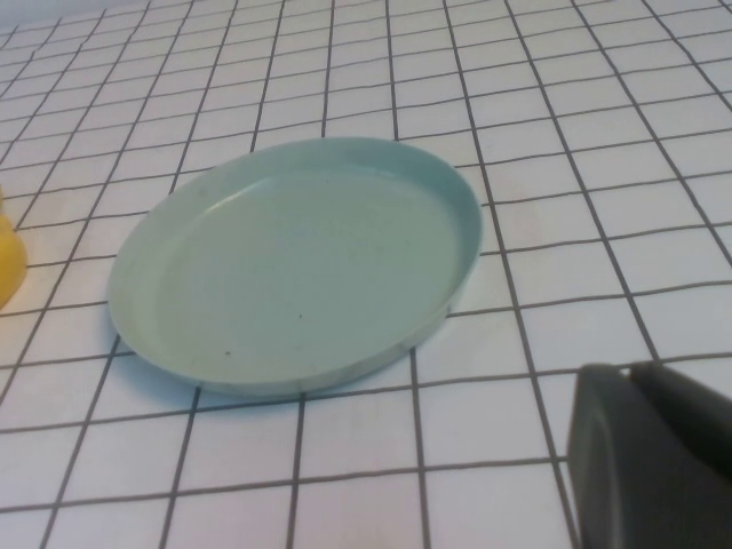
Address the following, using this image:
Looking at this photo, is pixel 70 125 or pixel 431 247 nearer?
pixel 431 247

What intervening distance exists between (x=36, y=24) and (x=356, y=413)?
0.74m

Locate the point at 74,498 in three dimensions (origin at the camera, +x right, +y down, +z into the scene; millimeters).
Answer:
(-122, 88, 296)

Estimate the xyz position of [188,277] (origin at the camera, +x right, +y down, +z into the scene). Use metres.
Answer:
(-0.098, -0.007, 0.388)

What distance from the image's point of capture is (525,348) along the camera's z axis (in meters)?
0.32

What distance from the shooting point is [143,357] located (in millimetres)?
327

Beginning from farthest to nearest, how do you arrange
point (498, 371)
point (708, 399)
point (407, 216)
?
point (407, 216) → point (498, 371) → point (708, 399)

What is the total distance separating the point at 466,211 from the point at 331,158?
0.11m

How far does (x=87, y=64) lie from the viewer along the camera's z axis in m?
0.69

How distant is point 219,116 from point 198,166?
75 mm

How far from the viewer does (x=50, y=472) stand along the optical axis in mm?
308

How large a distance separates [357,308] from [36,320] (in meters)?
0.18

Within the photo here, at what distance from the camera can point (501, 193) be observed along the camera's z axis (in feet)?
1.36

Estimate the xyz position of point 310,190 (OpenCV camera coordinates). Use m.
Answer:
(-0.034, -0.062, 0.435)

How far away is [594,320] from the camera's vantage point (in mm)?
325

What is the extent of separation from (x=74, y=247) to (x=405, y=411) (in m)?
0.26

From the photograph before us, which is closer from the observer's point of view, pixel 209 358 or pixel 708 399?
pixel 708 399

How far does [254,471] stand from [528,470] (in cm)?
11.2

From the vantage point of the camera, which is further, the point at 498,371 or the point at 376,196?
the point at 376,196

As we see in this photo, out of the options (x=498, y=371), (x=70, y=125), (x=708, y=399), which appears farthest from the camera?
(x=70, y=125)

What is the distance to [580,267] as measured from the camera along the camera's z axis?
355 mm

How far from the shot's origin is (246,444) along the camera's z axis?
302mm

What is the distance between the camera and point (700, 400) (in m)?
0.10
